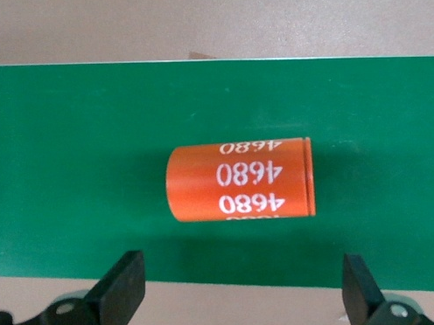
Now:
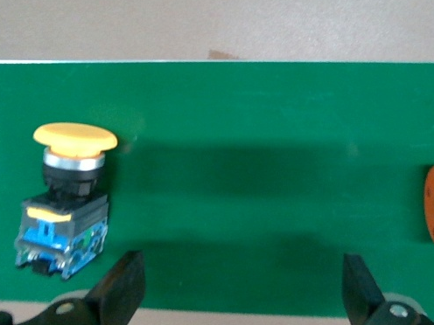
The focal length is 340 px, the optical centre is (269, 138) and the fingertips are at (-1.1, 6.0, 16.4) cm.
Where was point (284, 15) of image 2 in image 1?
[256, 18]
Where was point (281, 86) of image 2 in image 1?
[243, 81]
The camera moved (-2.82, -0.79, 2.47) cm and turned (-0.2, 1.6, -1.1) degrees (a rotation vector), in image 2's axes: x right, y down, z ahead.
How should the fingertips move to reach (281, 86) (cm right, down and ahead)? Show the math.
Match in image 1: (243, 81)
Lens distortion: small
With the camera's turn undone = (243, 81) rotated by (0.2, -1.6, 1.1) degrees = (235, 79)
Parallax in x = 235 - 281 = -46 px
Pixels from centre = 235 - 269 = -34 px
Depth = (focal length * move right - pixels from centre * move ahead) / parallax = (340 * (-2.82) - (-34) * 2.47) / (-46) = (-958.8 - (-83.98)) / (-46) = -874.82 / (-46) = 19.0 cm
Right of the camera = (x - centre x) * depth / focal length = (281 - 269) * 19.0 / 340 = 0.7 cm
Down from the camera = (y - centre y) * depth / focal length = (86 - 138) * 19.0 / 340 = -2.9 cm
Offset = (right, down, depth) - fingertips = (0.7, -2.9, 19.0) - (-1.1, 6.0, 16.4) = (1.8, -8.9, 2.6) cm
Would closing now pinch that exact spot? no
